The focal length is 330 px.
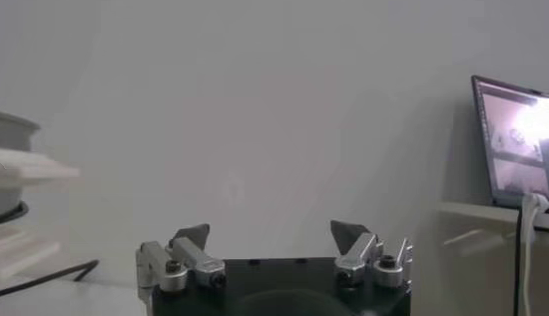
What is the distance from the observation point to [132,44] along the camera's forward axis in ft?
1.781

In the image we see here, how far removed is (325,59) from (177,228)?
405mm

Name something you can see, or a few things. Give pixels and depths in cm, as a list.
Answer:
- laptop [531, 143]: 64.5 cm

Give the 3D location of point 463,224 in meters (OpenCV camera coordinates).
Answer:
(0.319, 0.112, 0.564)

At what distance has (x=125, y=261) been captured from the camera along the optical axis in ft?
1.712

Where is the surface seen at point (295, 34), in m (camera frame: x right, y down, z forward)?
(0.039, -0.228, 0.611)

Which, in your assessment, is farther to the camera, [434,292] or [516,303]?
[434,292]

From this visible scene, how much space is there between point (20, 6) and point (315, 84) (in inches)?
19.81

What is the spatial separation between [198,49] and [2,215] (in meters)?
0.415

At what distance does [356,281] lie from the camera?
0.156 meters

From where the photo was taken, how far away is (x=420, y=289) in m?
0.628

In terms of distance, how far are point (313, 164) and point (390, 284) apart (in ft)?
1.474

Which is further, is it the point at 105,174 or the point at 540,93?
the point at 540,93

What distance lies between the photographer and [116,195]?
20.71 inches

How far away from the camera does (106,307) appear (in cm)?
43.9

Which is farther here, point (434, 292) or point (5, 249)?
point (434, 292)

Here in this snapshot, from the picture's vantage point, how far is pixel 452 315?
632 mm

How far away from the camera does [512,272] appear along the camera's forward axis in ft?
1.757
